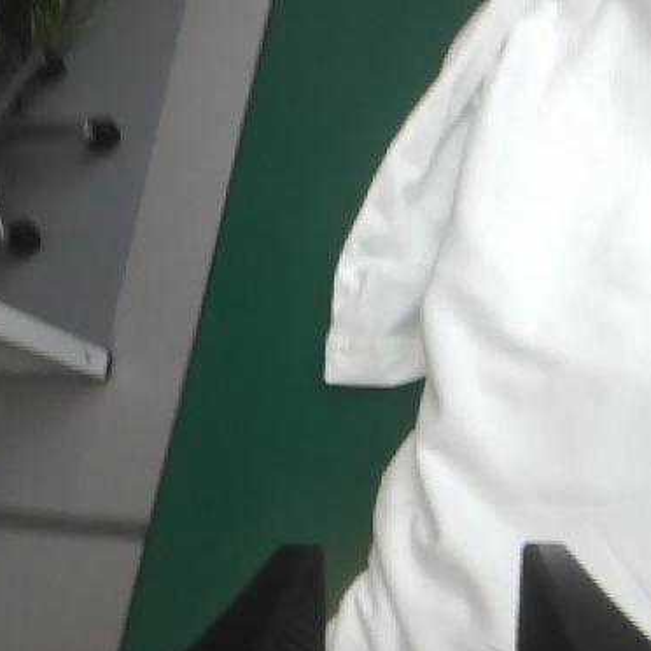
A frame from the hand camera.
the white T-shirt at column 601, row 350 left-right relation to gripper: right
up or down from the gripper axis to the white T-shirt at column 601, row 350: down
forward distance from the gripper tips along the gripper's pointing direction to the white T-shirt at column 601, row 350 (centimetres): 26
